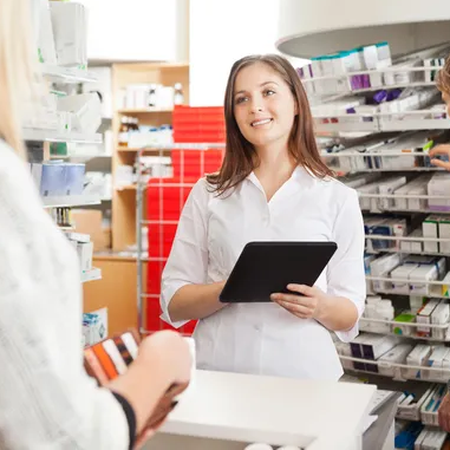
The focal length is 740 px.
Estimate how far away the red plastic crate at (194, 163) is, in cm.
491.4
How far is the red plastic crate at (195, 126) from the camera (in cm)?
502.7
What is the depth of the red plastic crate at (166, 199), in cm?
493.0
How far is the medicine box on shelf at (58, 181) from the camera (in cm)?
267.4
